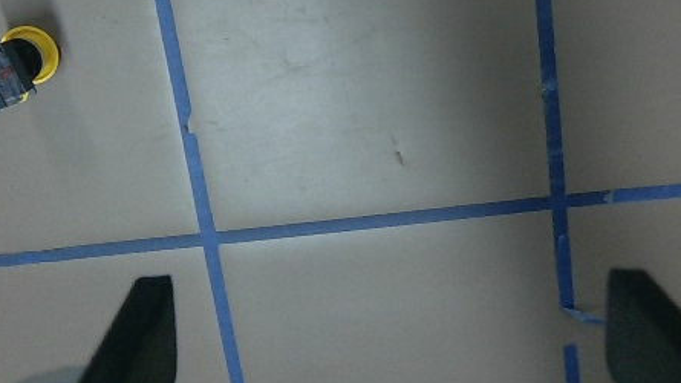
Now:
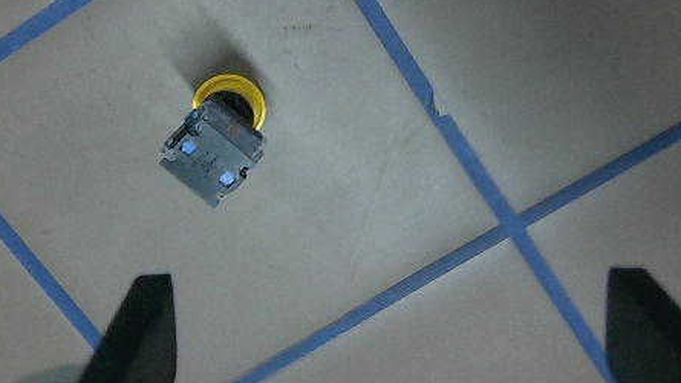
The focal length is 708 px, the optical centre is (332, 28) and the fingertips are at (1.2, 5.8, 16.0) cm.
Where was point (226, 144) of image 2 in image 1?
out of view
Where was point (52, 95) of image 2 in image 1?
out of view
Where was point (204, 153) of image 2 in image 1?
out of view
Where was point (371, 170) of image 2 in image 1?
[120, 149]
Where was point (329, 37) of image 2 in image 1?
[128, 36]
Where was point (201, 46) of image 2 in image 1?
out of view
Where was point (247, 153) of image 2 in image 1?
[3, 96]
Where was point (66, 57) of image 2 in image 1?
out of view
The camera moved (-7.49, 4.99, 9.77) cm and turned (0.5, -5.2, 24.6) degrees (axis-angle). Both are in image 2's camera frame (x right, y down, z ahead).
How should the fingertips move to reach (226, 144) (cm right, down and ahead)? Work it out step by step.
Match in image 1: out of view, so can't triangulate
Depth by eye ~ 30.4 cm
Right of the camera = (x - centre x) * depth / focal length = (226 - 332) * 30.4 / 708 = -4.6 cm
Down from the camera = (y - centre y) * depth / focal length = (144 - 28) * 30.4 / 708 = 5.0 cm
Offset = (right, down, depth) - fingertips = (-4.6, 5.0, 30.4) - (1.2, 5.8, 16.0) = (-5.8, -0.8, 14.4) cm
Between the fingers? no
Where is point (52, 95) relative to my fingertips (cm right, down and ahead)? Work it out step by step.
Match in image 1: out of view, so can't triangulate
Depth by eye ~ 37.3 cm
Right of the camera = (x - centre x) * depth / focal length = (52 - 332) * 37.3 / 708 = -14.8 cm
Down from the camera = (y - centre y) * depth / focal length = (95 - 28) * 37.3 / 708 = 3.5 cm
Offset = (right, down, depth) - fingertips = (-14.8, 3.5, 37.3) - (1.2, 5.8, 16.0) = (-16.0, -2.3, 21.3) cm
Between the fingers? no
